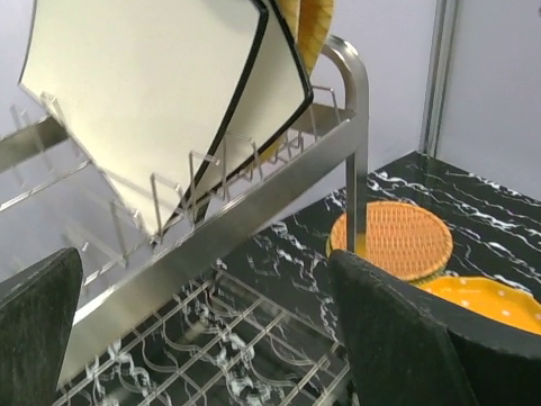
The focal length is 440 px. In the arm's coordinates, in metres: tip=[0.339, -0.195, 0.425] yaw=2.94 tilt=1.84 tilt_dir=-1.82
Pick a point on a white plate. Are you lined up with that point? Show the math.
White plate: pixel (146, 37)
Where the gripper would land if lowered straight down: below the image
Gap right in the image ≈ -0.037 m
Gap up in the image ≈ 0.188 m
Image right, in the arm's axes = (cos(yaw), sin(yaw)) = (cos(2.94), sin(2.94)) = (-0.980, 0.200)
Image up, in the arm's axes = (-sin(yaw), cos(yaw)) = (-0.200, -0.980)
Move = gap right · image right + gap up · image up = -0.037 · (-0.980, 0.200) + 0.188 · (-0.200, -0.980) = (-0.001, -0.192) m
New position = tip + move = (0.339, -0.195) + (-0.001, -0.192) = (0.338, -0.387) m
Distance to move = √((-0.001)² + (-0.192)²) = 0.192 m
Lined up (within 0.02 m)? 0.192 ≥ 0.02, so no
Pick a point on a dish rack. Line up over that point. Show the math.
Dish rack: pixel (136, 271)
Where the gripper would land if lowered straight down: below the image
Gap right in the image ≈ -0.046 m
Gap up in the image ≈ 0.054 m
Image right, in the arm's axes = (cos(yaw), sin(yaw)) = (cos(2.94), sin(2.94)) = (-0.980, 0.200)
Image up, in the arm's axes = (-sin(yaw), cos(yaw)) = (-0.200, -0.980)
Move = gap right · image right + gap up · image up = -0.046 · (-0.980, 0.200) + 0.054 · (-0.200, -0.980) = (0.034, -0.062) m
New position = tip + move = (0.339, -0.195) + (0.034, -0.062) = (0.373, -0.257) m
Distance to move = √(0.034² + (-0.062)²) = 0.071 m
Already lined up (within 0.02 m)? 0.071 ≥ 0.02, so no
